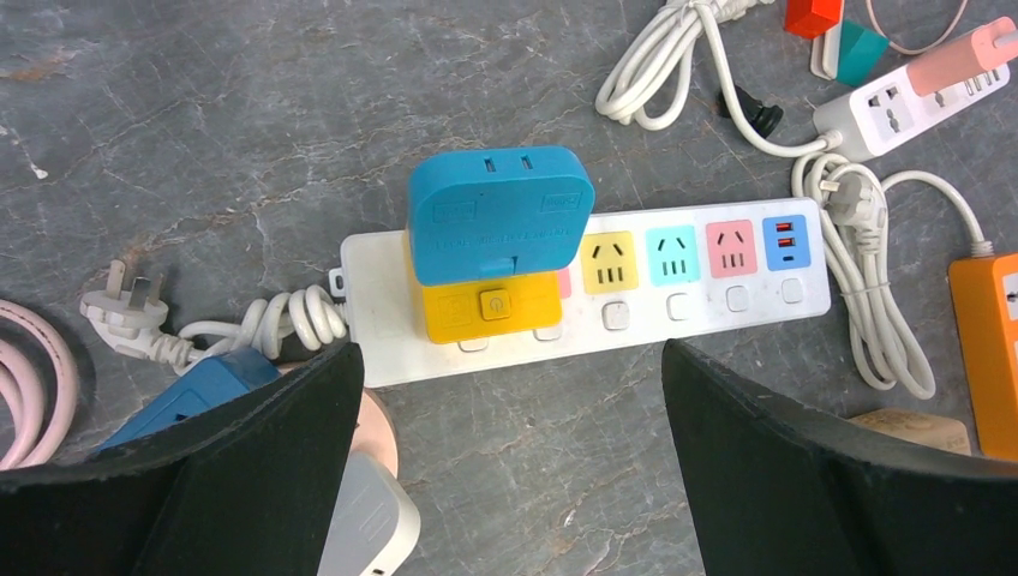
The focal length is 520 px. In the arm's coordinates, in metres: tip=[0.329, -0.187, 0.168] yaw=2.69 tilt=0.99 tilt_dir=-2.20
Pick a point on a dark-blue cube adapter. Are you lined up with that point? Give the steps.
Dark-blue cube adapter: pixel (499, 201)
Going straight down, the gripper lands at: (448, 345)
Error right in the picture ≈ 0.002 m
Error up in the picture ≈ 0.050 m
Picture right, in the arm's axes = (cos(yaw), sin(yaw)) = (cos(2.69), sin(2.69)) = (-0.900, 0.436)
Picture up, in the arm's axes = (-sin(yaw), cos(yaw)) = (-0.436, -0.900)
Move = error right · picture right + error up · picture up = 0.002 · (-0.900, 0.436) + 0.050 · (-0.436, -0.900) = (-0.024, -0.044) m
Target = tip + move = (0.329, -0.187) + (-0.024, -0.044) = (0.305, -0.231) m
Length of the move = √((-0.024)² + (-0.044)²) = 0.050 m
Lined up (within 0.02 m)? 0.050 ≥ 0.02, so no
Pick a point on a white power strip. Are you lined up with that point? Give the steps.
White power strip: pixel (881, 114)
Going straight down, the gripper lands at: (448, 345)
Error right in the picture ≈ 0.299 m
Error up in the picture ≈ 0.156 m
Picture right, in the arm's axes = (cos(yaw), sin(yaw)) = (cos(2.69), sin(2.69)) = (-0.900, 0.436)
Picture up, in the arm's axes = (-sin(yaw), cos(yaw)) = (-0.436, -0.900)
Move = error right · picture right + error up · picture up = 0.299 · (-0.900, 0.436) + 0.156 · (-0.436, -0.900) = (-0.337, -0.010) m
Target = tip + move = (0.329, -0.187) + (-0.337, -0.010) = (-0.008, -0.197) m
Length of the move = √((-0.337)² + (-0.010)²) = 0.337 m
Lined up (within 0.02 m)? 0.337 ≥ 0.02, so no
